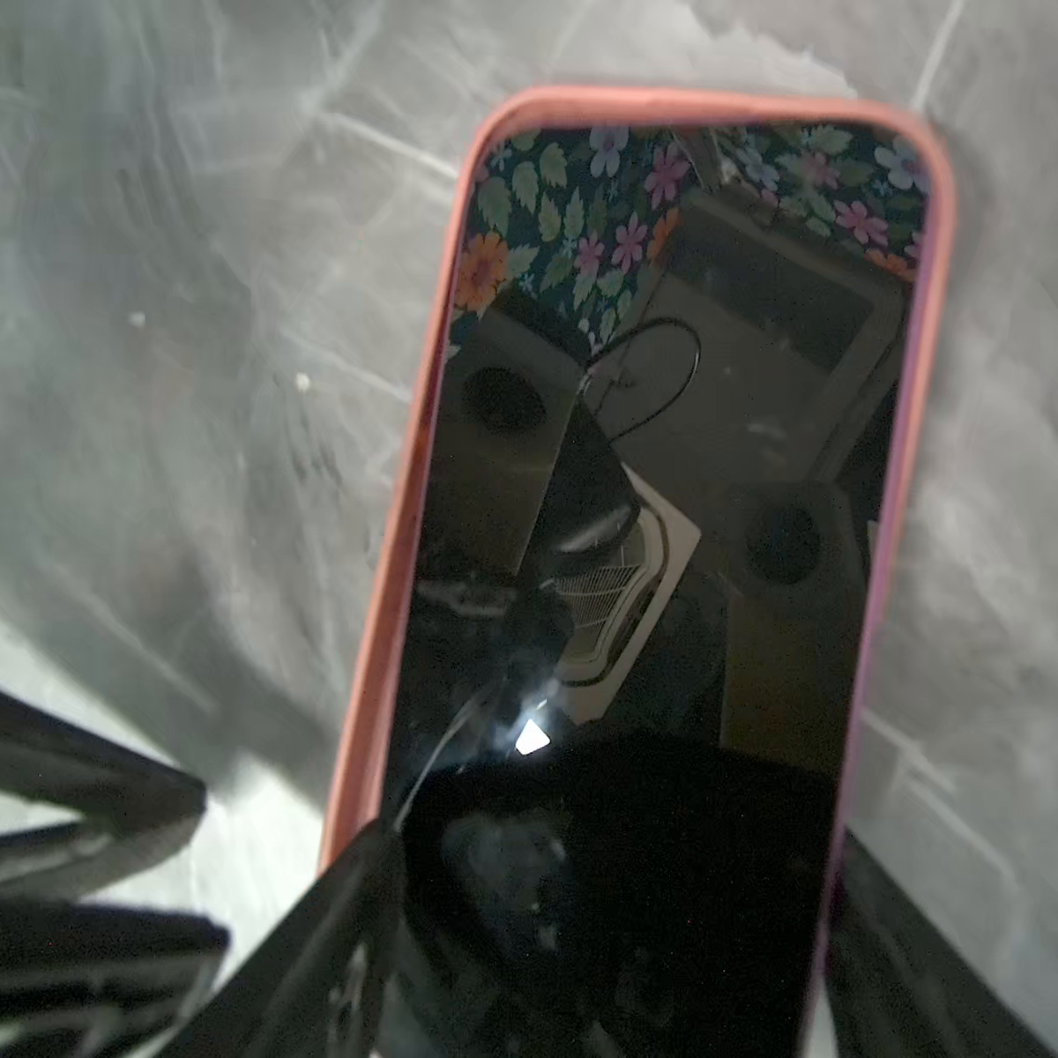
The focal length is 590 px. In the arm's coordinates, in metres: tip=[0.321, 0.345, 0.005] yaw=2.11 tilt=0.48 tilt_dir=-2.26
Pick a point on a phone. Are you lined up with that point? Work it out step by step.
Phone: pixel (669, 394)
Where the gripper would land: (590, 848)
Error right in the picture ≈ 0.013 m
Error up in the picture ≈ 0.068 m
Picture right, in the arm's axes = (cos(yaw), sin(yaw)) = (cos(2.11), sin(2.11)) = (-0.513, 0.858)
Picture up, in the arm's axes = (-sin(yaw), cos(yaw)) = (-0.858, -0.513)
Move = error right × picture right + error up × picture up = 0.013 × (-0.513, 0.858) + 0.068 × (-0.858, -0.513) = (-0.065, -0.024) m
New position = tip + move = (0.321, 0.345) + (-0.065, -0.024) = (0.256, 0.321) m
Length of the move = √((-0.065)² + (-0.024)²) = 0.069 m
Lined up (within 0.02 m)? 0.069 ≥ 0.02, so no
